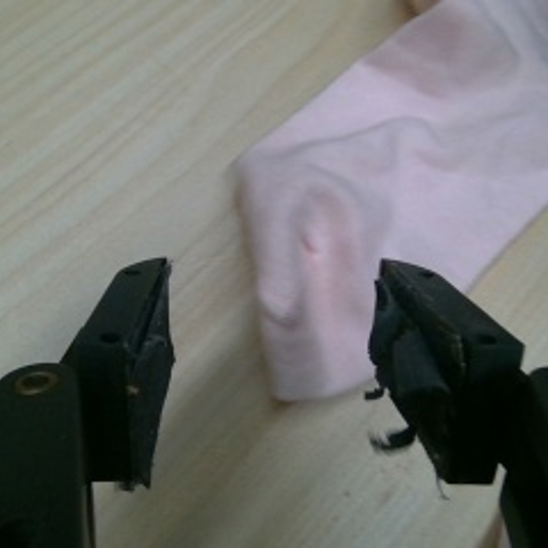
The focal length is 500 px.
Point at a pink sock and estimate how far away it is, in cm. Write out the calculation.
Position in the image: (423, 158)
Edges: (325, 90), (484, 266)
Size in pixels = √((484 − 325)² + (266 − 90)²) = 237 px
Physical size ≈ 7.6 cm
Depth = focal length × physical size ÷ size in pixels = 500 × 7.6 ÷ 237 = 16.0 cm
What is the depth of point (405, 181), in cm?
15.3
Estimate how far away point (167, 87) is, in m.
0.161
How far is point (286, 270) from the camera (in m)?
0.140
